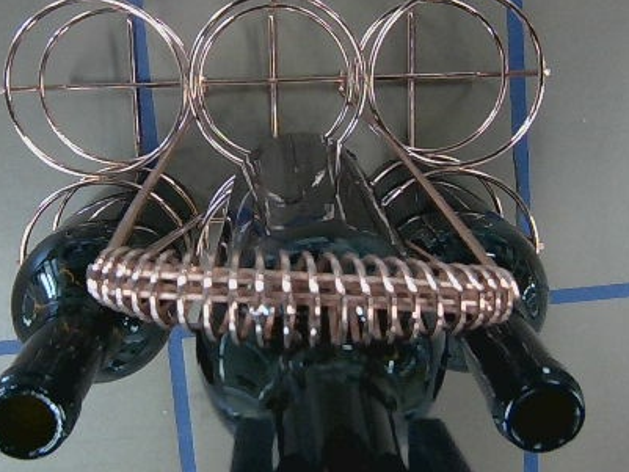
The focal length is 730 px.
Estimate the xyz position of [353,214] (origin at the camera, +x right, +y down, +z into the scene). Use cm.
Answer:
(1.2, -0.7, 22.7)

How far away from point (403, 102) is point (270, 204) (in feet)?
0.811

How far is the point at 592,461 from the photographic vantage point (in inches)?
20.80

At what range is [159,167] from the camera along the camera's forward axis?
13.44 inches

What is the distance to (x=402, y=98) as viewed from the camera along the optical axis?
0.463m

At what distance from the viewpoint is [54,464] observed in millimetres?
507

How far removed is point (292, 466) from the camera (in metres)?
0.142

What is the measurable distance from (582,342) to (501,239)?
234 mm

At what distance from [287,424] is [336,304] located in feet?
0.089

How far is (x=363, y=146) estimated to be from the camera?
0.465 metres

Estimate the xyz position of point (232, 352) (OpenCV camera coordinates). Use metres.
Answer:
(-0.021, 0.030, 0.189)

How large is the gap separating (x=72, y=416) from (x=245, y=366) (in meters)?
0.077

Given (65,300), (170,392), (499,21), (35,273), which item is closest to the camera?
(65,300)

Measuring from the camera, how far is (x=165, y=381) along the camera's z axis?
0.498 m

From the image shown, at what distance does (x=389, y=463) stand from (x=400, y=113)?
1.142ft

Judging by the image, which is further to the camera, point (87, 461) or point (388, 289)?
point (87, 461)

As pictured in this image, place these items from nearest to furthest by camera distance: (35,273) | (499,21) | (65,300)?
(65,300) → (35,273) → (499,21)

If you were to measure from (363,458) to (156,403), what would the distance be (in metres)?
0.387

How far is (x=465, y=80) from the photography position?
18.22 inches

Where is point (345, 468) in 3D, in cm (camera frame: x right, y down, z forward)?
(0.6, 4.3, 13.7)

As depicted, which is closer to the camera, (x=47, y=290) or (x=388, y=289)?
(x=388, y=289)

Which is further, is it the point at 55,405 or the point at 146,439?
the point at 146,439

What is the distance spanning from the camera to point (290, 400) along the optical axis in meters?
0.163
